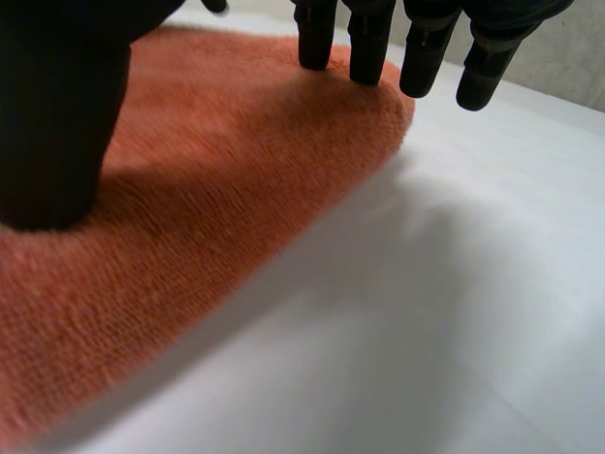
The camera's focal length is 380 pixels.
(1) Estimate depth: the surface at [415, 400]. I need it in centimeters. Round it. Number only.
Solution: 11
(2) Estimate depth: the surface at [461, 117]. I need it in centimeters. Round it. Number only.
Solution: 35
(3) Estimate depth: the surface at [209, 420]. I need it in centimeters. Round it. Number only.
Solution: 10
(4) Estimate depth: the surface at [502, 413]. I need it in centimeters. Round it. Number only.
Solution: 11
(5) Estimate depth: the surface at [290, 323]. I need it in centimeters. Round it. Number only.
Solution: 13
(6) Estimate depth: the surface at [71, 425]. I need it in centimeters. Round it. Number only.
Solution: 10
